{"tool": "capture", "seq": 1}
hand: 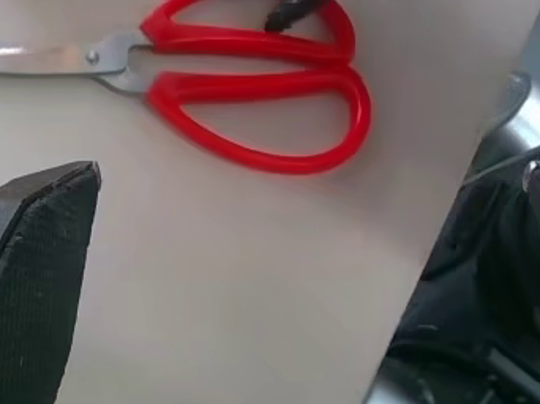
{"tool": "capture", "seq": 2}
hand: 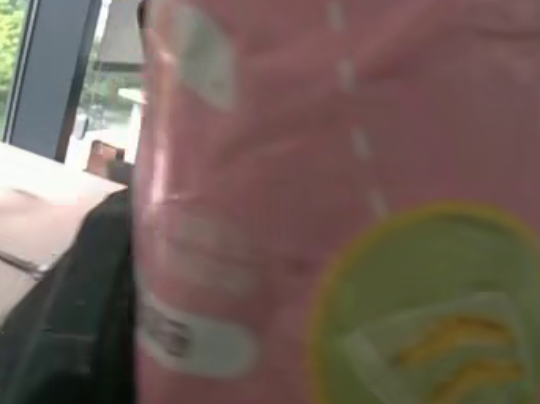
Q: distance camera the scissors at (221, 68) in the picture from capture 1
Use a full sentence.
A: The distance from the camera to the scissors at (221, 68) in the picture from capture 1 is 23.0 cm.
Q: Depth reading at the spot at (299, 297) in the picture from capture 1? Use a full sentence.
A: The camera is separated from the spot at (299, 297) in the picture from capture 1 by 20.2 cm.
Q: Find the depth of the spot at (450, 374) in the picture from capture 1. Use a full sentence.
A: Looking through the camera, the spot at (450, 374) in the picture from capture 1 is about 32.5 cm away.
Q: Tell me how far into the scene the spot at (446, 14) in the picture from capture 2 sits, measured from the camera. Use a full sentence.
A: The z-distance from the camera to the spot at (446, 14) in the picture from capture 2 is 6.0 cm.
